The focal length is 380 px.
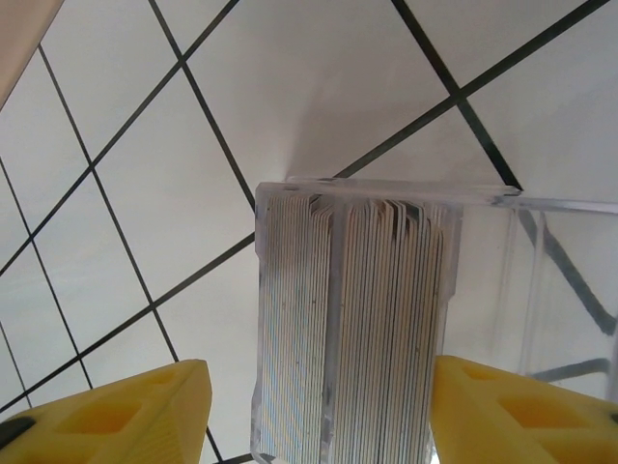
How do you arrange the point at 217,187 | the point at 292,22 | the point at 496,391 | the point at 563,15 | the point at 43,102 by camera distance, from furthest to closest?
the point at 43,102, the point at 217,187, the point at 292,22, the point at 563,15, the point at 496,391

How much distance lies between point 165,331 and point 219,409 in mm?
56

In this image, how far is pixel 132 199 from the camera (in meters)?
0.23

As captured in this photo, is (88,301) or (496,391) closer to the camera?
(496,391)

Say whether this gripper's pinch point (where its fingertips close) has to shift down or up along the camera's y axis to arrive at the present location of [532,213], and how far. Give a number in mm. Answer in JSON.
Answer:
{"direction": "up", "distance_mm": 42}

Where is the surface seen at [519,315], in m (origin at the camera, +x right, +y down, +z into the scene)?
(0.075, 0.028, 0.135)

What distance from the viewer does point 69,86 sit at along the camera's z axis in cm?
24.8

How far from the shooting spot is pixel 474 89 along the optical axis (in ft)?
0.44

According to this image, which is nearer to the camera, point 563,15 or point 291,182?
point 563,15

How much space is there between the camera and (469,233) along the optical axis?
14.0 centimetres

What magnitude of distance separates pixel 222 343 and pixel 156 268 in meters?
0.06

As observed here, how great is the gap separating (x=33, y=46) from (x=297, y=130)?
0.23 m

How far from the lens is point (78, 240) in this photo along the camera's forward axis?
0.26 m

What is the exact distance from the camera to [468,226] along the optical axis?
139 millimetres

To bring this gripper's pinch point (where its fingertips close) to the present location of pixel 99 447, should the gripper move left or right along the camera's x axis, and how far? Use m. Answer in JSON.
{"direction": "left", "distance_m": 0.033}

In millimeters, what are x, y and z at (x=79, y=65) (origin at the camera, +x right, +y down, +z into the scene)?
(-146, -108, 240)

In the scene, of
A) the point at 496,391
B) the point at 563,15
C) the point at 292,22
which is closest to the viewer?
the point at 496,391

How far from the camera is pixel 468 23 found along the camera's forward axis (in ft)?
0.43

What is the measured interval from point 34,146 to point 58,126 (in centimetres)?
3.6

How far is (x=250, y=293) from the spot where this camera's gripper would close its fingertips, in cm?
10.5

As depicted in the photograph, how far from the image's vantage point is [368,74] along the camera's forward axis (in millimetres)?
152

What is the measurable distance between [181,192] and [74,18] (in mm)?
139

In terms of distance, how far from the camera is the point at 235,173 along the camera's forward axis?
0.19 meters

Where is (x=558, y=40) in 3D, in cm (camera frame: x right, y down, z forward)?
(8.0, -6.3, 12.1)

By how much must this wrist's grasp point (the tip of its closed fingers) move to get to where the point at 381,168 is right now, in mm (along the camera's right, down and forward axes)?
(27, -61, 60)

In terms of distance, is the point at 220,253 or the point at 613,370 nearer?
the point at 613,370

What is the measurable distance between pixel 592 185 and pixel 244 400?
182mm
